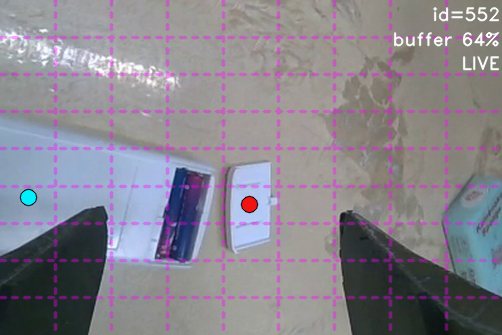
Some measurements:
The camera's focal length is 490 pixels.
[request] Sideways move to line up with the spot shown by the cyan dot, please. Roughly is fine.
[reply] left by 0.08 m
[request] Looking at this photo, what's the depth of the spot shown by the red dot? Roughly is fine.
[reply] 0.29 m
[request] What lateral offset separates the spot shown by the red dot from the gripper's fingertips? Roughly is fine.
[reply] right by 0.01 m
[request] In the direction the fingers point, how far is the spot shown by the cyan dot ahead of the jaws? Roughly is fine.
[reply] 0.03 m
